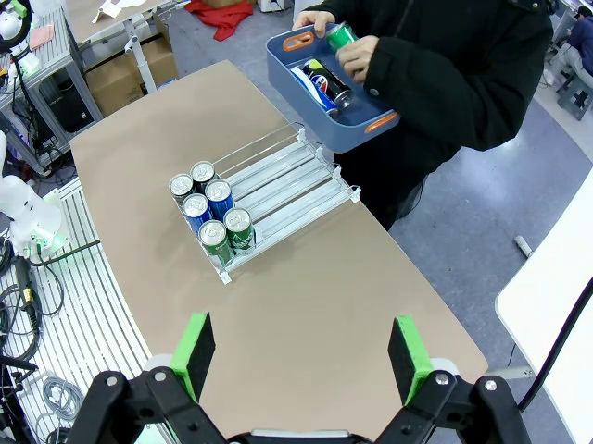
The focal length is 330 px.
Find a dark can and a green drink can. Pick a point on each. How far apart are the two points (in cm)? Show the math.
Dark can: pixel (338, 92), depth ≈ 59.9 cm
Green drink can: pixel (237, 219), depth ≈ 61.3 cm
Gap across the image ≈ 31.2 cm
Depth gap = 61.3 - 59.9 = 1.4 cm
Total distance = √(gap across the image² + depth gap²) = √(31.2² + 1.4²) = 31.2 cm
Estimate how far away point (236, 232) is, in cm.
60.6
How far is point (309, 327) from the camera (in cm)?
67.0
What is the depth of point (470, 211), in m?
1.855
